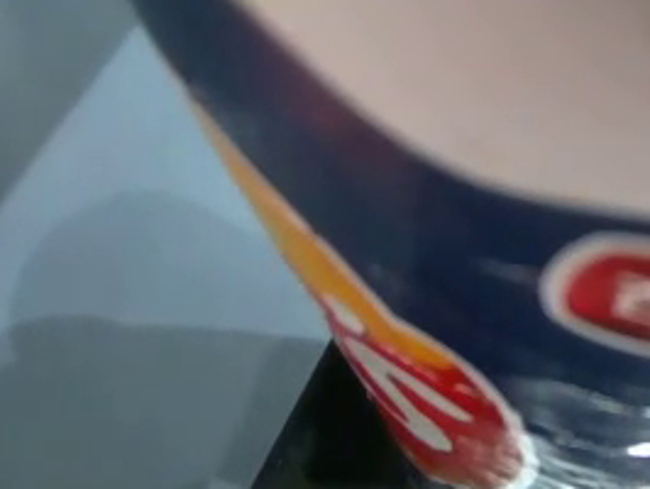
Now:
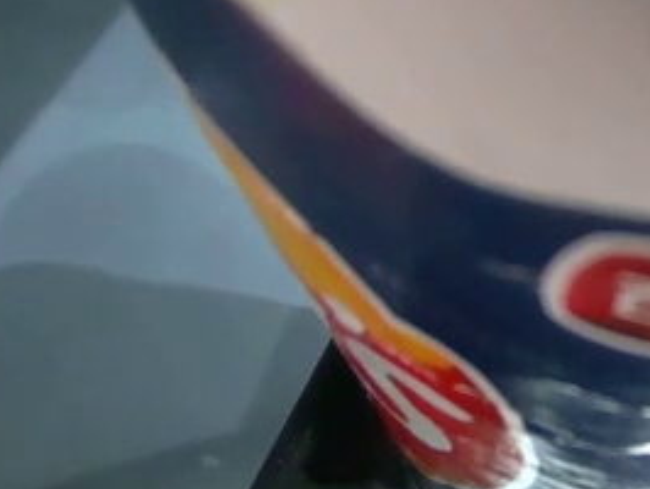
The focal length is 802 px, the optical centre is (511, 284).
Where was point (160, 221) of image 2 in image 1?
[159, 264]
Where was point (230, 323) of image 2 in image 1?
[229, 360]
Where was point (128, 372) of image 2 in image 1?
[133, 411]
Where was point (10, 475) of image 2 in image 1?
out of view
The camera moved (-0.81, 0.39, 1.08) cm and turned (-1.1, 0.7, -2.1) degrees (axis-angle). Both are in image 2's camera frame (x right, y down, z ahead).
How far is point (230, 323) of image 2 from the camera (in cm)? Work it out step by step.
Match in image 1: (229, 360)
Lens distortion: small
With the camera's turn undone = (229, 360) rotated by (1.1, -0.7, 2.1) degrees = (216, 334)
Disparity in x = 216 - 230 = -14 px
Pixels from centre = 216 - 511 = -295 px
Depth = (focal length · move right - pixels from centre · move ahead) / disparity = (802 · (-0.81) - (-295) · 1.08) / (-14) = (-649.62 - (-318.6)) / (-14) = -331.02 / (-14) = 23.6 cm
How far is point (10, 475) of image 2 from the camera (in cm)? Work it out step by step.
Match in image 1: out of view, so can't triangulate
Estimated depth ≈ 19.1 cm
